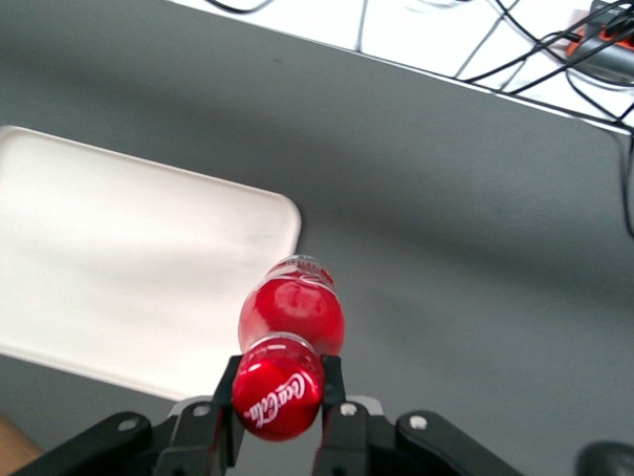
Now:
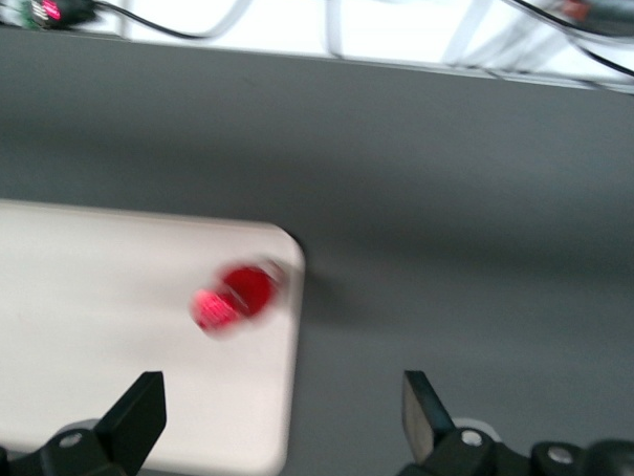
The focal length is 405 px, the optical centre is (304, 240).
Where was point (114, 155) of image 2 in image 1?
[143, 105]
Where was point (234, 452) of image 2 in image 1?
hidden
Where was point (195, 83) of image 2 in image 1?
[228, 52]
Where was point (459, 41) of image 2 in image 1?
[467, 56]
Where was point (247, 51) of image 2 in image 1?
[280, 32]
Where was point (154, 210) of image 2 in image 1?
[173, 161]
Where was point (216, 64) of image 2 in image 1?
[250, 38]
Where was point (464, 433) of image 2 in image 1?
on the gripper
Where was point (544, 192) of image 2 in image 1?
[517, 200]
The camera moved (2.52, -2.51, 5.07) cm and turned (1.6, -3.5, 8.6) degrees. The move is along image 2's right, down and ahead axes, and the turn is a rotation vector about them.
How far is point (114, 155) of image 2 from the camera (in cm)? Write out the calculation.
Match in image 1: (143, 105)
Lens distortion: small
Corrected for the turn = (143, 105) rotated by (-1.6, 3.5, -8.6) degrees = (155, 143)
Parallax in x = 155 - 114 = 41 px
Pixels from centre = 155 - 304 = -149 px
Depth = (focal length × move right - pixels from centre × move ahead) / parallax = (405 × 2.52 - (-149) × 5.07) / 41 = (1020.6 - (-755.43)) / 41 = 1776.03 / 41 = 43.3 cm
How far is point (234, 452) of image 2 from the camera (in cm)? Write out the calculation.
Match in image 1: hidden, so can't triangulate
Estimated depth ≈ 43.2 cm
